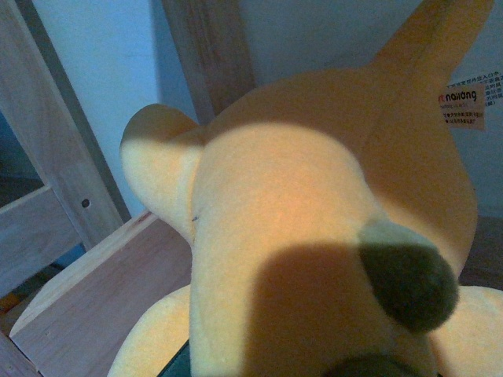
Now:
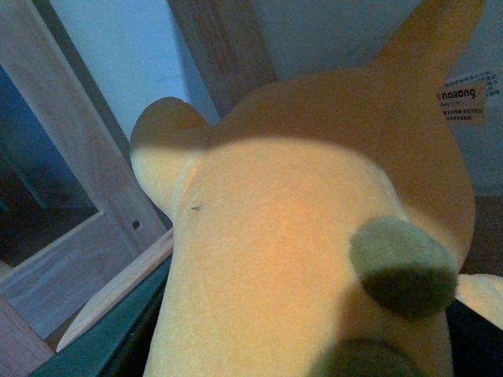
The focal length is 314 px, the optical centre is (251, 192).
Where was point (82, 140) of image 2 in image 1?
[32, 106]
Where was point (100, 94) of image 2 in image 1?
[58, 59]
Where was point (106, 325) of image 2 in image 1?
on the gripper
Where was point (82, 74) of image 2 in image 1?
[38, 32]
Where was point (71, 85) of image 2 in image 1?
[25, 43]
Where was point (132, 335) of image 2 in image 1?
on the gripper
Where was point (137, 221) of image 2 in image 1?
[86, 200]
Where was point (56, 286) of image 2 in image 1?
out of view
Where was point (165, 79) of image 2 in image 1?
[135, 56]
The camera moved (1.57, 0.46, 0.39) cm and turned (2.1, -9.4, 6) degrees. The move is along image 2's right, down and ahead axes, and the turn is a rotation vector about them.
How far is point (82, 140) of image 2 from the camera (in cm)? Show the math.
Match in image 1: (32, 106)
Lens distortion: small
With the camera's turn undone = (32, 106) rotated by (-2.1, 9.4, -6) degrees = (96, 144)
Disparity in x = 96 - 82 = 14 px
Pixels from centre = 96 - 251 = -155 px
Depth = (focal length * move right - pixels from centre * move ahead) / disparity = (314 * 1.57 - (-155) * 0.39) / 14 = (492.98 - (-60.45)) / 14 = 553.43 / 14 = 39.5 cm
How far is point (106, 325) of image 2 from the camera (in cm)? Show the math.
Match in image 1: it moves with the camera, so can't triangulate
Estimated depth: about 6.8 cm
